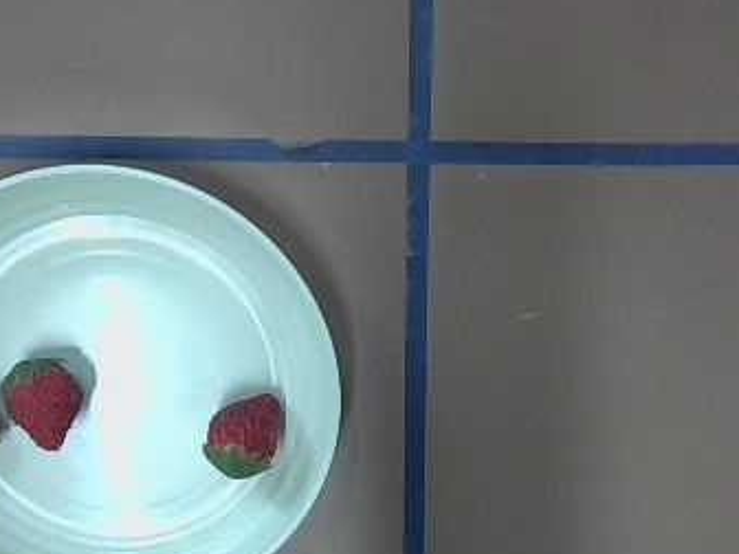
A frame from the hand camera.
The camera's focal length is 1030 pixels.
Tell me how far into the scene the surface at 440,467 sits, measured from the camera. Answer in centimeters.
47.4 centimeters
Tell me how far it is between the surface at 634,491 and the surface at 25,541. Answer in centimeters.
28.0 centimeters
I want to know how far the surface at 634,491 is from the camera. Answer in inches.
18.9 inches
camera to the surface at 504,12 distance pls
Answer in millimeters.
445 millimeters
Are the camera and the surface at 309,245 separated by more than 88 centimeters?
no
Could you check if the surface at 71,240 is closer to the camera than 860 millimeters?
yes
